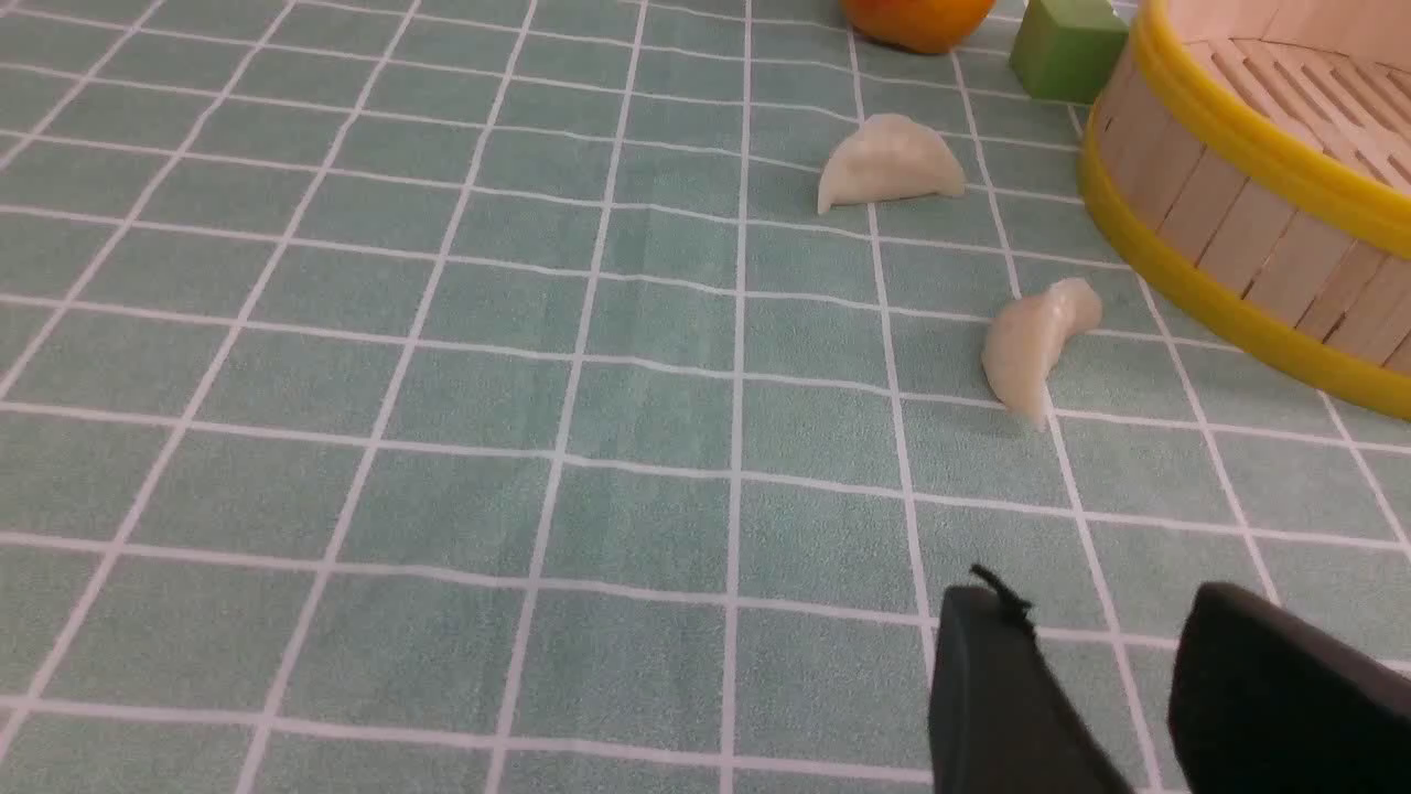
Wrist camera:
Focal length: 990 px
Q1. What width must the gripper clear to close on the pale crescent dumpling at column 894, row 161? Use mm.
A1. 31 mm

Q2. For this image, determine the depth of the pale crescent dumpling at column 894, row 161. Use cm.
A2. 36.0 cm

